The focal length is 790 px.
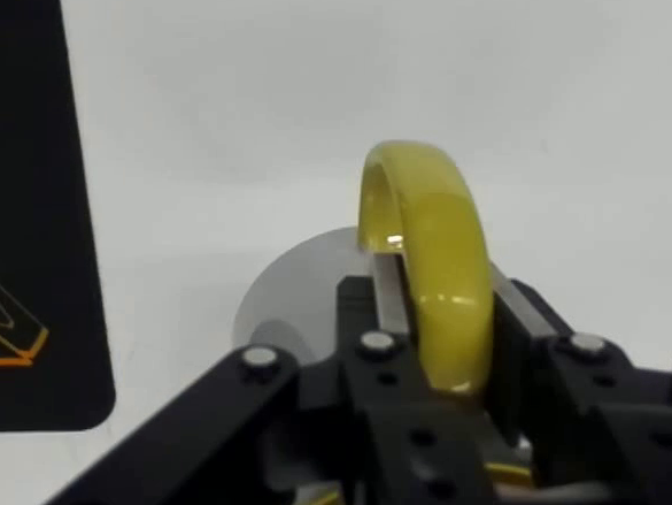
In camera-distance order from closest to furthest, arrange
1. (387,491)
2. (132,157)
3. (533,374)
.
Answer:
(387,491) → (533,374) → (132,157)

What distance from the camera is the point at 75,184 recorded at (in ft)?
0.948

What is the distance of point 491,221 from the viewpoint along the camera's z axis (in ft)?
1.012

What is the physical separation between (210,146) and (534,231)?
5.08 inches

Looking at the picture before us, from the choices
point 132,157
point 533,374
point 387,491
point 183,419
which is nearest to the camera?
point 387,491

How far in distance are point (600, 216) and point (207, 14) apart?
0.548ft

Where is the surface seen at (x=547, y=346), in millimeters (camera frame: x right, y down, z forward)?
(34, 15, 131)

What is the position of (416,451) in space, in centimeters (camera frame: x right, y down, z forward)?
(0.9, 2.3, 9.4)

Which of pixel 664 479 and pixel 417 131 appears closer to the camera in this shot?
pixel 664 479

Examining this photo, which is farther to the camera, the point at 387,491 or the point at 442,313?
the point at 442,313

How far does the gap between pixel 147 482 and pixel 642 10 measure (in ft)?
0.822

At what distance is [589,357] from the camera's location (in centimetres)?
12.7

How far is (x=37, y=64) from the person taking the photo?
0.269 m

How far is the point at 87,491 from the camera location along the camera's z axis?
0.304 feet

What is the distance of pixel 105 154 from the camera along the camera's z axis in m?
0.286

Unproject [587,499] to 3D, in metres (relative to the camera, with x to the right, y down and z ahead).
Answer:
(0.029, 0.029, 0.096)

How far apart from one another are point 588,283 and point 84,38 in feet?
0.704

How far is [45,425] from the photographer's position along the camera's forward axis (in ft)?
1.094

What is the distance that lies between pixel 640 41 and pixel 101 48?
0.625ft

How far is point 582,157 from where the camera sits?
0.300 meters

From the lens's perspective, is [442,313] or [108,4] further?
[108,4]

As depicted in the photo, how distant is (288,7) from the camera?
26.9 cm

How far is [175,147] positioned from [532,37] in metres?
0.134
